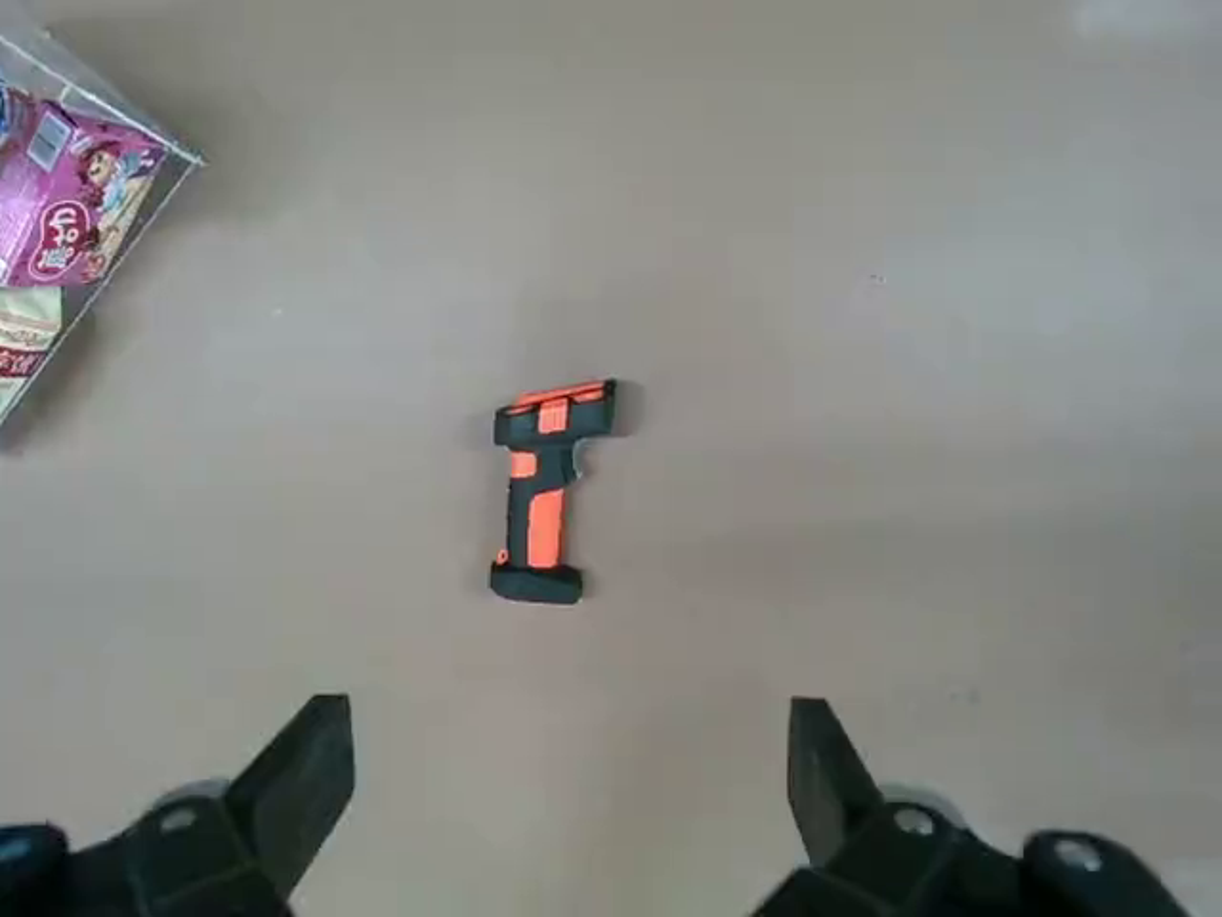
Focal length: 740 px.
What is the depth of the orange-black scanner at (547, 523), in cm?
64.2
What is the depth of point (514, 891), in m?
0.696
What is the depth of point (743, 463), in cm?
65.1
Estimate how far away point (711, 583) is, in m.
0.663
